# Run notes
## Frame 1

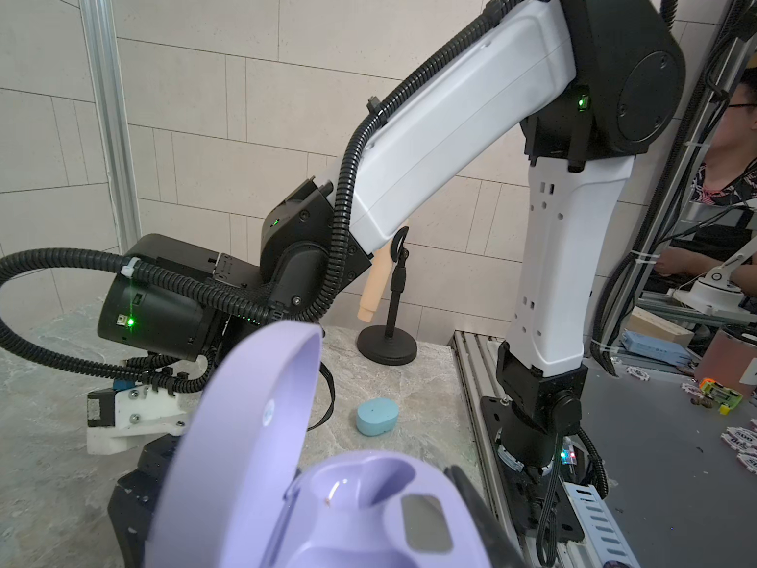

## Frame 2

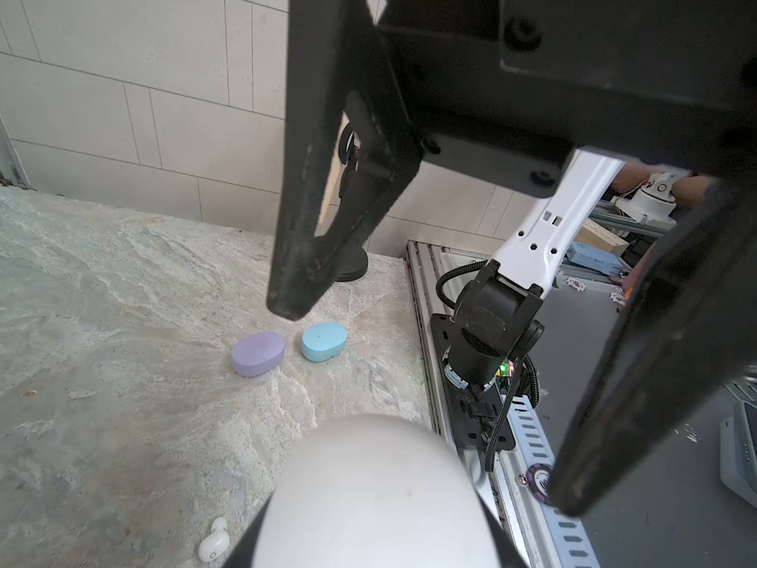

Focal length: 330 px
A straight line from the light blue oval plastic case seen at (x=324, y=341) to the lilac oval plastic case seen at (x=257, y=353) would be 7.8 cm long.
